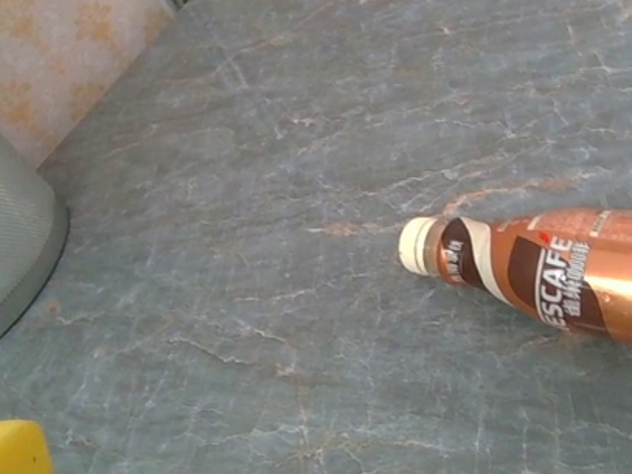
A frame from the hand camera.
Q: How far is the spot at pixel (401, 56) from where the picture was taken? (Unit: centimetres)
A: about 49.3 cm
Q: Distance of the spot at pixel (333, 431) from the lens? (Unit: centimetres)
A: about 31.7 cm
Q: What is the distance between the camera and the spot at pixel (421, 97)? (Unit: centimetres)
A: about 45.0 cm
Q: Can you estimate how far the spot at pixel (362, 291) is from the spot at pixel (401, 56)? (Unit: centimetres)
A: about 22.6 cm
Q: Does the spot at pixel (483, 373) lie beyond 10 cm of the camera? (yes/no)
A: yes
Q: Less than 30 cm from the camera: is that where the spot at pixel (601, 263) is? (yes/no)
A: yes
